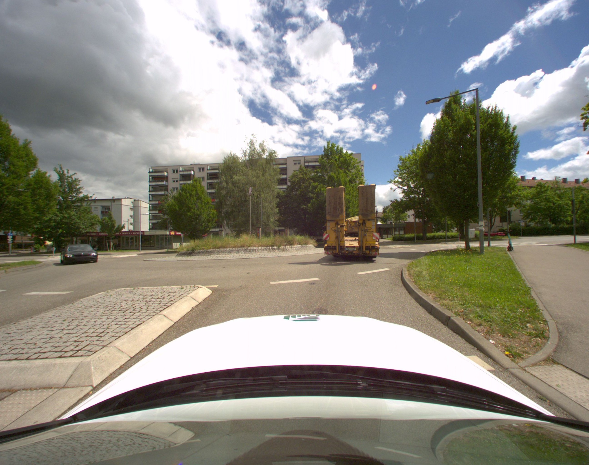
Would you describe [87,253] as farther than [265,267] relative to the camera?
Yes

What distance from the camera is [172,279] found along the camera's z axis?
7321mm

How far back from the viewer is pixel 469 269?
21.7ft

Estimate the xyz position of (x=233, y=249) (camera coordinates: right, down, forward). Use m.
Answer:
(-4.27, 1.15, 14.35)

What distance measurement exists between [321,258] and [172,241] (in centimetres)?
4018

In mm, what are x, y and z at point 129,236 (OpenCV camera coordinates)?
(-33252, 1102, 43349)

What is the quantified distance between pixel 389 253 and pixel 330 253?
527 centimetres

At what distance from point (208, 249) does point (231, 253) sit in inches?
70.1

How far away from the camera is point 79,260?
1601 cm

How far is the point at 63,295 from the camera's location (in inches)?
226

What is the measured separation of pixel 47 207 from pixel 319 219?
1020 inches

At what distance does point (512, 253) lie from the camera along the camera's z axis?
455 inches

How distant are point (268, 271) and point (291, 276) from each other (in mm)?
1404

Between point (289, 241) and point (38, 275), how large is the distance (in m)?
12.8

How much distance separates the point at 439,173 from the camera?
16.5 m

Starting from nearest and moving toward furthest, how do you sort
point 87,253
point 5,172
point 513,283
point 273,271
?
point 513,283, point 273,271, point 5,172, point 87,253

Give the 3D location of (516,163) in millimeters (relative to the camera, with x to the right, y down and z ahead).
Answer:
(12038, -3683, 12179)

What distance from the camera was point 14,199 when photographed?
12.8 m

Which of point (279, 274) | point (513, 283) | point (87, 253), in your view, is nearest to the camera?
point (513, 283)

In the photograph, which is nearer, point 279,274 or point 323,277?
point 323,277

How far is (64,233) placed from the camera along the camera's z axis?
38.9 m

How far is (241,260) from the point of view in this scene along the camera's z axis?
1138 centimetres

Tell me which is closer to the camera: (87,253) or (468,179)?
(468,179)
